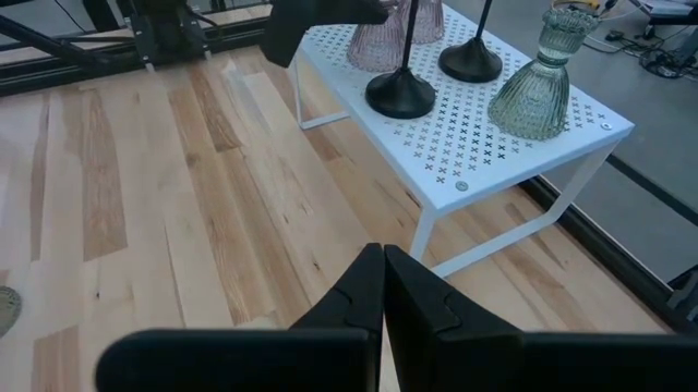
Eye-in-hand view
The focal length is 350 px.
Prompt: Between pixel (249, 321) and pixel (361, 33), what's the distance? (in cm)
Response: 32.7 cm

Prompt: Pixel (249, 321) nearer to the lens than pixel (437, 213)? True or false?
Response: false

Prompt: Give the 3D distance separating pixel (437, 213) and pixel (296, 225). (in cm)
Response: 21.9 cm

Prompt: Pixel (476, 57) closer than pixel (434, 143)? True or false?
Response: false

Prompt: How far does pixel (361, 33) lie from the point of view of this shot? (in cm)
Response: 38.1 cm

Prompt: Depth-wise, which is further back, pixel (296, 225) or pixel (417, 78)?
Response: pixel (296, 225)

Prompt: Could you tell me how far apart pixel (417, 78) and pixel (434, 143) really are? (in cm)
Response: 7.5 cm

